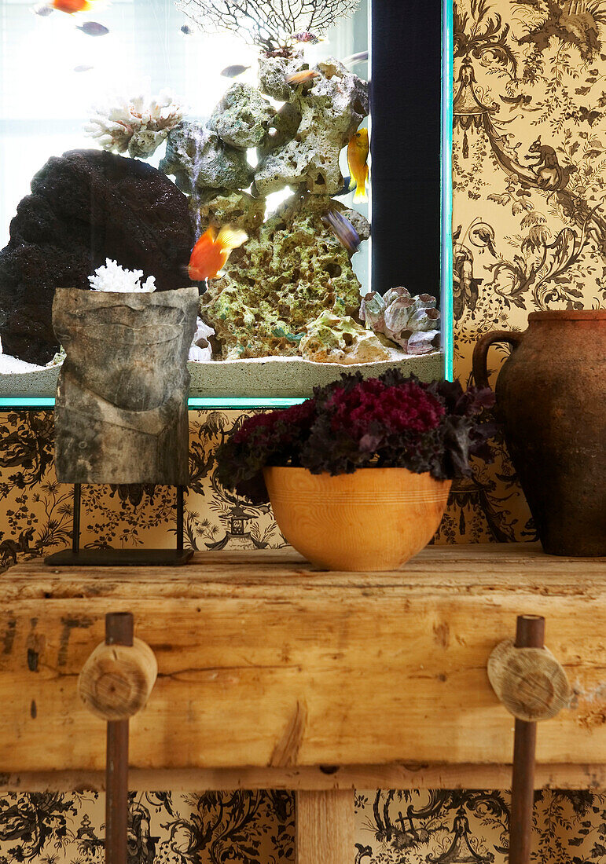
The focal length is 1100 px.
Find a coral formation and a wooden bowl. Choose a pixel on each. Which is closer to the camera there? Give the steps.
Coral formation: pixel (282, 283), depth ≈ 196.2 cm
Wooden bowl: pixel (357, 515), depth ≈ 158.4 cm
Comparison: 158.4 < 196.2
Closer to the camera: wooden bowl
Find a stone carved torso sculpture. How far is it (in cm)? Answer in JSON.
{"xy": [123, 386], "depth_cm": 169.4}
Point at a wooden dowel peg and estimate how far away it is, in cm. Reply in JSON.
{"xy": [118, 679], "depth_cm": 139.6}
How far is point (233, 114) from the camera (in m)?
1.93
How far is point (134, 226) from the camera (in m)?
1.91
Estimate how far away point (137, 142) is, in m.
1.91
